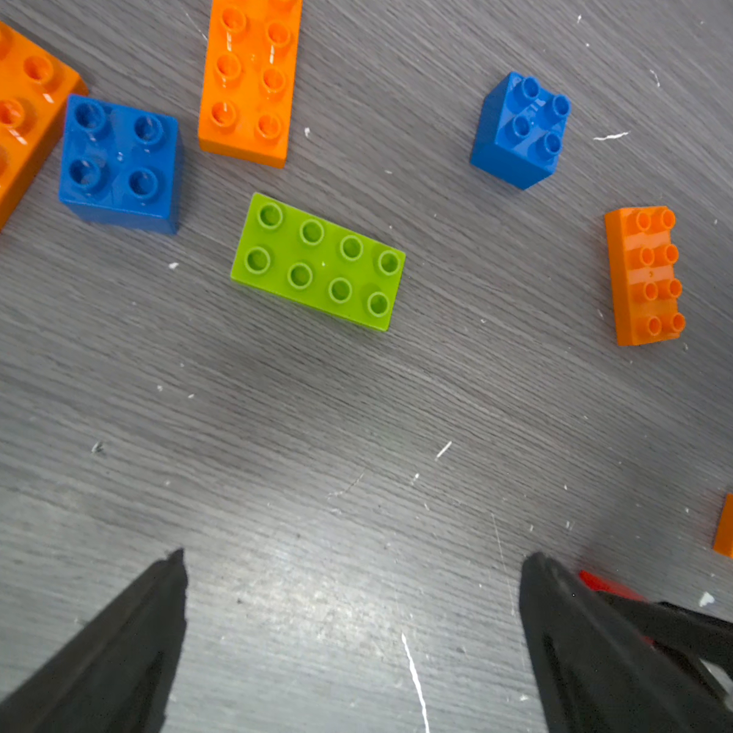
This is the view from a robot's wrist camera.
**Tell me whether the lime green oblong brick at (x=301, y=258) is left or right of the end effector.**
The answer is left.

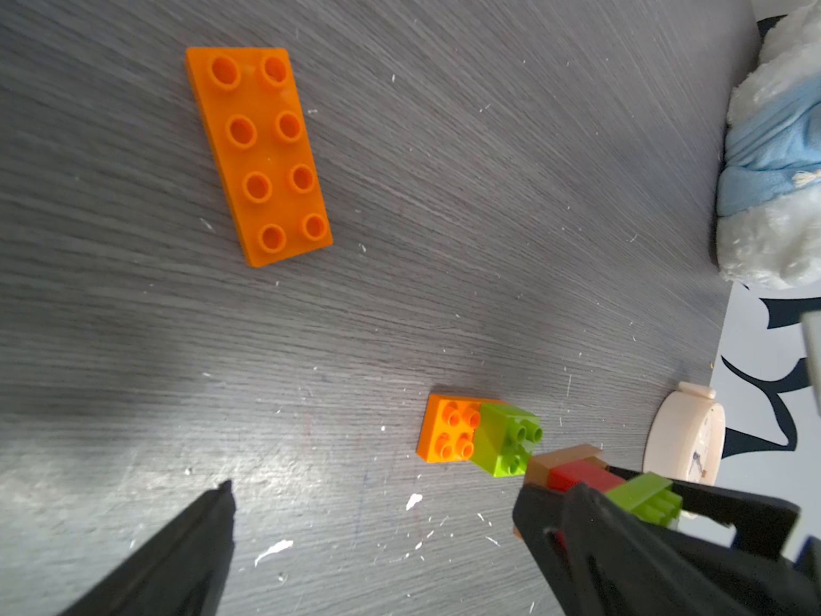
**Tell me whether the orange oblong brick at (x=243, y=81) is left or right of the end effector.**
The answer is left.

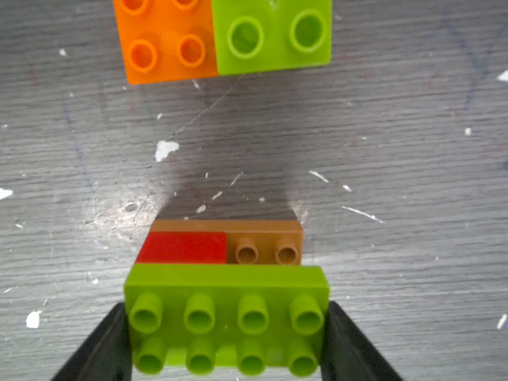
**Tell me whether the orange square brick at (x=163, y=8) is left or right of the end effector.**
The answer is left.

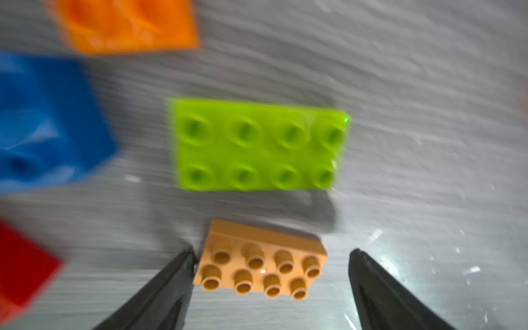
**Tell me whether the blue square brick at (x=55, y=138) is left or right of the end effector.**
The answer is left.

